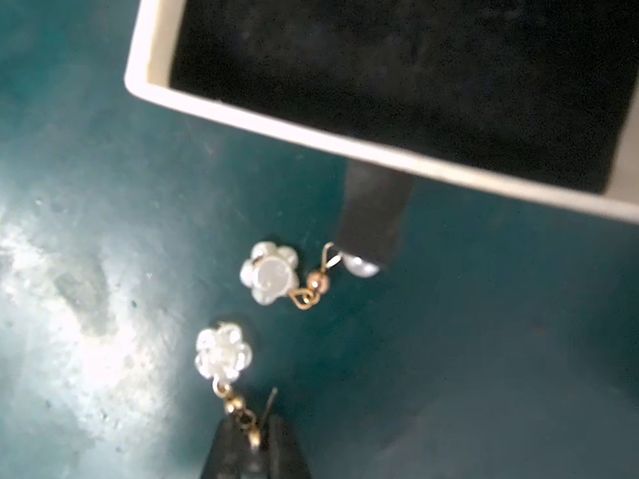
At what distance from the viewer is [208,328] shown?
98 millimetres

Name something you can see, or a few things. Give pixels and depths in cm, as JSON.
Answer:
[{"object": "white flower earring", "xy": [222, 354], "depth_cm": 9.7}, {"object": "cream drawer-style jewelry box", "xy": [148, 17], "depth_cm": 5.2}]

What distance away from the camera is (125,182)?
9.0cm

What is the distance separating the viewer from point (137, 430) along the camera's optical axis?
100 millimetres

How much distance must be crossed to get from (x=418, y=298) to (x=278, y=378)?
3.5 centimetres

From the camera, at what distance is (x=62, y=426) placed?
0.320 ft

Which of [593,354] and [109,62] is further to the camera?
[593,354]

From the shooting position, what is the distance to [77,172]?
0.088 meters

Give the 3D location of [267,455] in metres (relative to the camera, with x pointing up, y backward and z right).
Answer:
(-0.041, -0.093, -0.012)

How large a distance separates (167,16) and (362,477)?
0.099 m

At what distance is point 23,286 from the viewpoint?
0.297ft

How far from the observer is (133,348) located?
96mm

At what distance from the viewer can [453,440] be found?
10.9 centimetres

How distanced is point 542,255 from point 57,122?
107 millimetres

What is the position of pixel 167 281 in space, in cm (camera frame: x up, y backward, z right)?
(-0.9, -9.5, -3.4)

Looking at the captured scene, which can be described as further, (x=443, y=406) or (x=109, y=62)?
(x=443, y=406)

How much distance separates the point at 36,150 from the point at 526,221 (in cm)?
10.7
